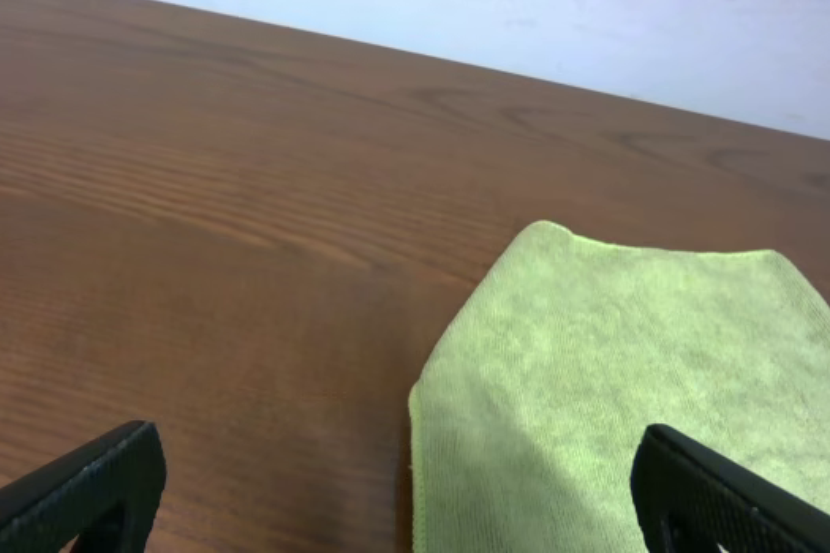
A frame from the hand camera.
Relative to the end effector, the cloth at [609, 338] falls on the right.
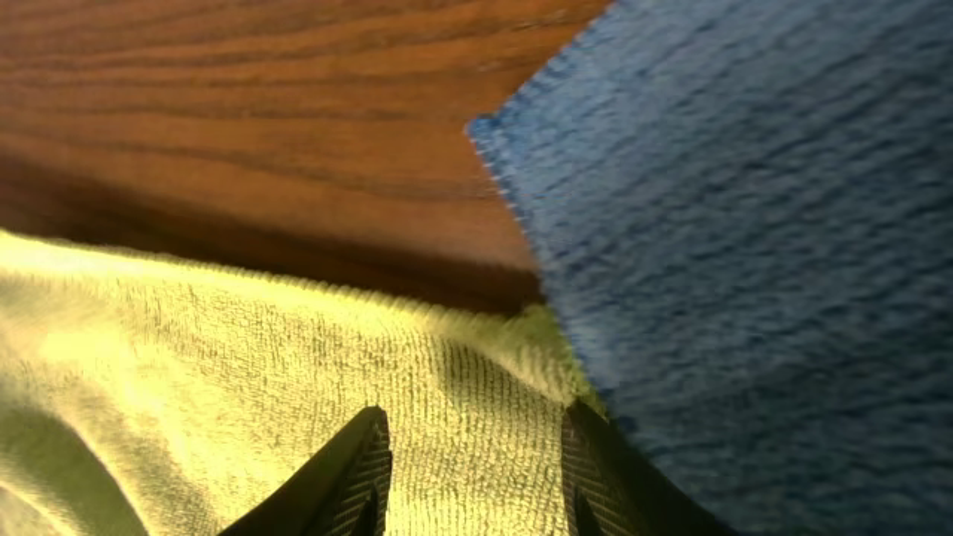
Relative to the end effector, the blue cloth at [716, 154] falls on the right.
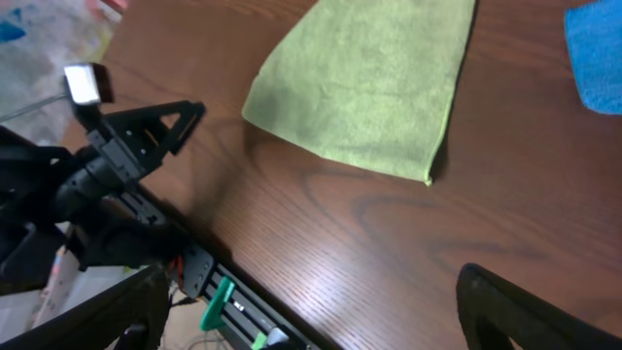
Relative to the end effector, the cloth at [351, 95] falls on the right.
